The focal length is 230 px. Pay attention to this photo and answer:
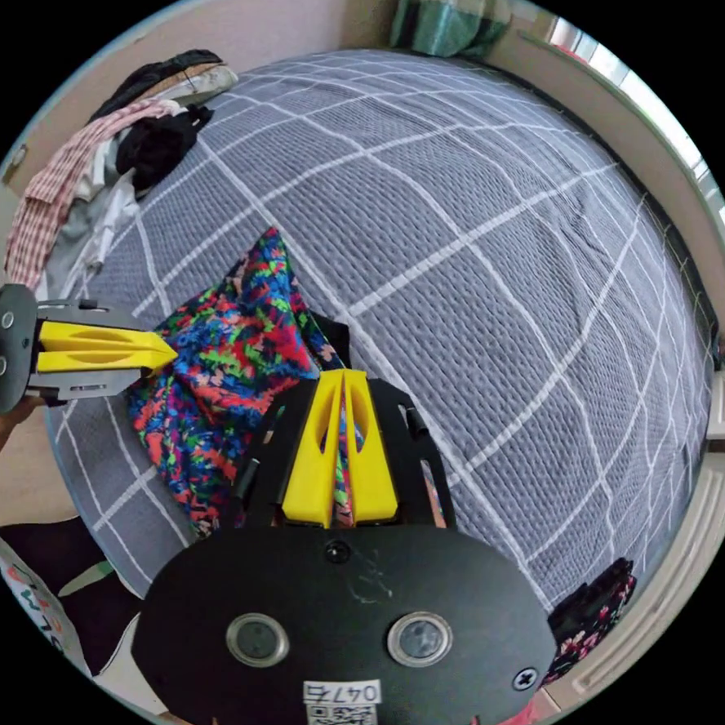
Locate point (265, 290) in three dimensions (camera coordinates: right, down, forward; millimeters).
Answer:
(-76, -58, 166)

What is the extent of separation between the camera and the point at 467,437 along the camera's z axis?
175mm

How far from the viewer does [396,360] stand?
18.4cm

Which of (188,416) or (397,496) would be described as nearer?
(397,496)

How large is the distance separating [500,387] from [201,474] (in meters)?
0.270

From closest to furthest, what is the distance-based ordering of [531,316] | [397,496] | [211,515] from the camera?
[397,496]
[211,515]
[531,316]

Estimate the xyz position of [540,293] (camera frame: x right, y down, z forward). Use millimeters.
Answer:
(192, -77, 199)

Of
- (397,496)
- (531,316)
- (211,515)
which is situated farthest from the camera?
(531,316)

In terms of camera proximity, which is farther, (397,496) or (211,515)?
(211,515)

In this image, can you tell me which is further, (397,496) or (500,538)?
(500,538)

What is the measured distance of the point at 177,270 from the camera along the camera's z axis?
188 mm

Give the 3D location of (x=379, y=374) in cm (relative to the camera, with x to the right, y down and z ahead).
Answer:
(1.3, 0.9, 18.3)

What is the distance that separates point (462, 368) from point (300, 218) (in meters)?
0.208

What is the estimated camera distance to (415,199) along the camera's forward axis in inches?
8.02

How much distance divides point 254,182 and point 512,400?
358 mm

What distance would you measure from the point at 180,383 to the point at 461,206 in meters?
0.328

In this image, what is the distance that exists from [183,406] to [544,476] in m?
0.342

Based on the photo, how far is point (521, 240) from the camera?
0.681 feet

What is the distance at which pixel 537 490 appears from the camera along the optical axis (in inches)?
6.54

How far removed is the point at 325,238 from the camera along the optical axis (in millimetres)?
194

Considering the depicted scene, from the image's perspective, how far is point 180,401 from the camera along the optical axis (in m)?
0.153

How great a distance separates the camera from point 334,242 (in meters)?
0.194

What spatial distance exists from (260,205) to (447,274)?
0.678ft
